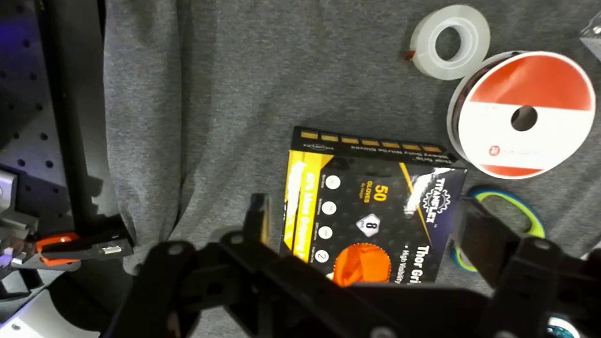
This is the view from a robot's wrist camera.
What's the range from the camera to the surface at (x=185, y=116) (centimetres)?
Depth: 30.9cm.

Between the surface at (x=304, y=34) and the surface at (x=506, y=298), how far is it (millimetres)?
Best guess: 256mm.

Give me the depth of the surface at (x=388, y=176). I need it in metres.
The camera is 0.266m from the surface at (x=388, y=176).

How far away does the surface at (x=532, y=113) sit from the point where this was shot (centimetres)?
About 28.8cm from the camera.

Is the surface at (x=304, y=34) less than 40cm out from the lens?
Yep.

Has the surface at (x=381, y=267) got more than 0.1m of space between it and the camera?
Yep.

